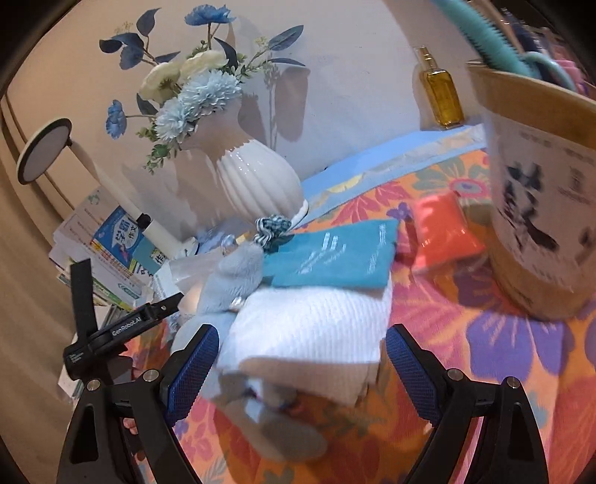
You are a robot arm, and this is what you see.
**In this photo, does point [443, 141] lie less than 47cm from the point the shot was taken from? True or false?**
true

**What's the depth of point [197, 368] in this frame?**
about 8.2cm

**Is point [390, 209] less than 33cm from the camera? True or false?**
true

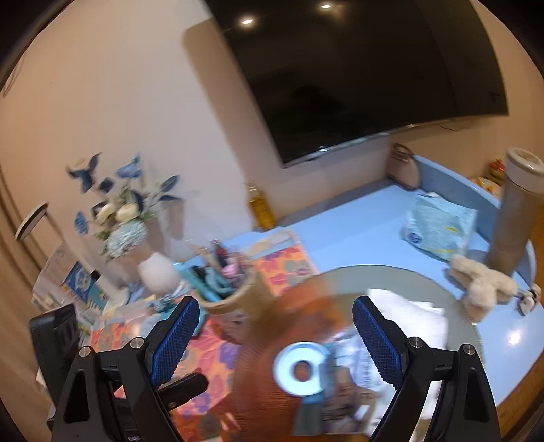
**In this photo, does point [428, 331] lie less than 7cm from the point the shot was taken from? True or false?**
false

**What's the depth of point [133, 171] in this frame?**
about 36.5cm

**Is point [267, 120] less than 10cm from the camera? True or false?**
false

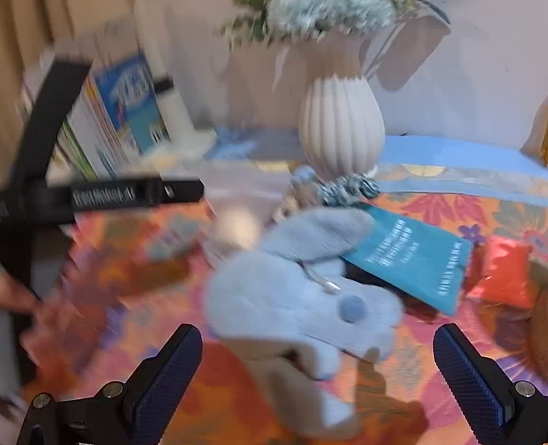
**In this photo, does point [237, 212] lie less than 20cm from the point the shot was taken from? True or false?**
false

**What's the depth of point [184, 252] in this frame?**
about 30.1cm

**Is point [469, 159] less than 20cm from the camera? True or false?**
false

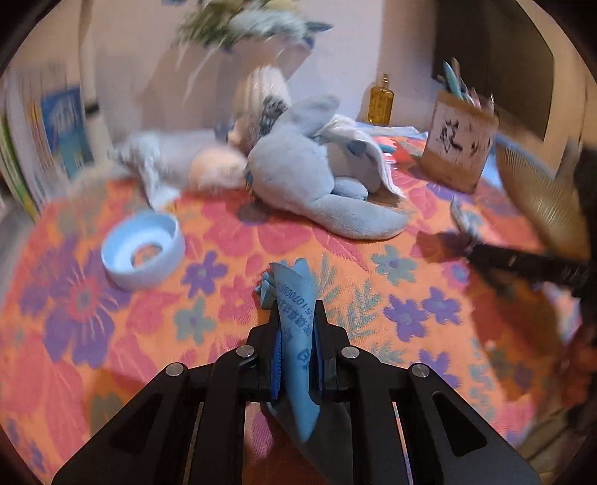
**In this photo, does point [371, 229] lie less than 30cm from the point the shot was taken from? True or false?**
true

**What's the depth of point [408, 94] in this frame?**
about 44.5cm

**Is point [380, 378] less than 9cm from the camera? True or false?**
true

